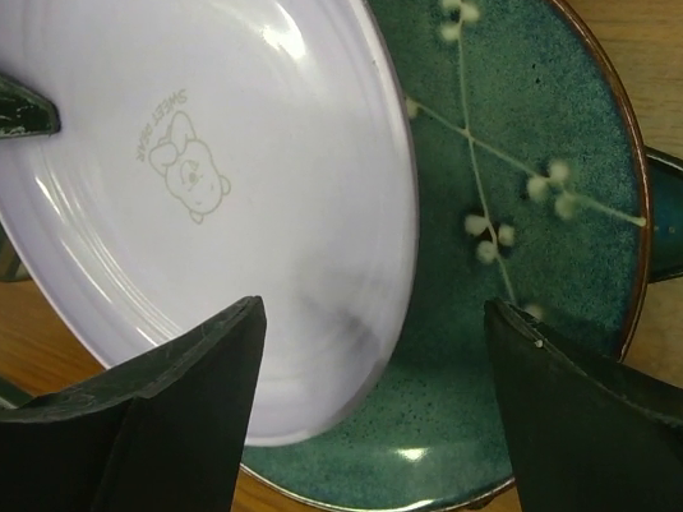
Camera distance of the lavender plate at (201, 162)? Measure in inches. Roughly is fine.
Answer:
7
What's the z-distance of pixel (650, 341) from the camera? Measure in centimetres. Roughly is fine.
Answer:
18
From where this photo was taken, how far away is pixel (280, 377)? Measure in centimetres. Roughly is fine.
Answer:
18
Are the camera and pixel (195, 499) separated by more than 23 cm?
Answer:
no
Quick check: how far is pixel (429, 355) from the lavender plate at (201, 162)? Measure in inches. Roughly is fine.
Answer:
4
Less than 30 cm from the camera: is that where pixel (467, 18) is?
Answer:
yes
